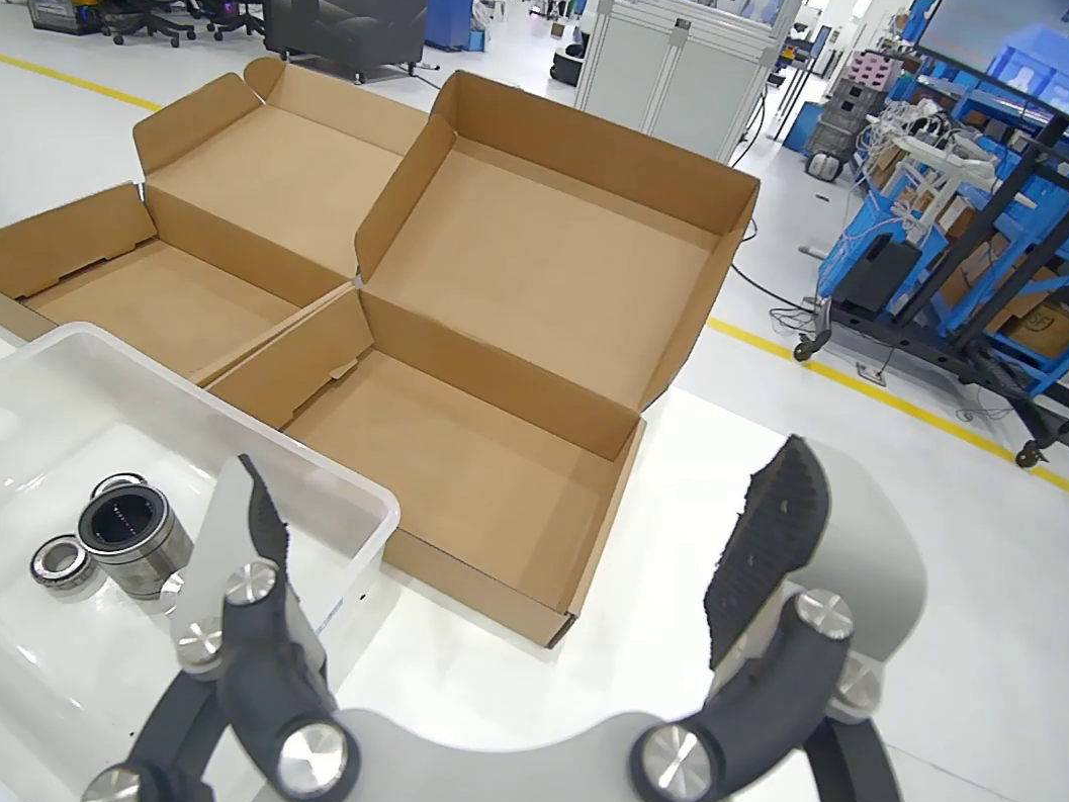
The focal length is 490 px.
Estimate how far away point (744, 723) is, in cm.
6.3
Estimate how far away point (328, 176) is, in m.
0.565
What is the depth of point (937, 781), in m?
0.895
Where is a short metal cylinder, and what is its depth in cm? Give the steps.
Pixel: (130, 529)
Edges: (97, 496), (173, 572)
Apparent size = sqrt((173 - 97)^2 + (572 - 496)^2) = 107 px
True size: about 6.7 cm
Distance = focal length * true size / apparent size = 490 * 6.7 / 107 = 30.7 cm
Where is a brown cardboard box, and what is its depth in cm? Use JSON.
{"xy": [94, 259], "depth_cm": 51.4}
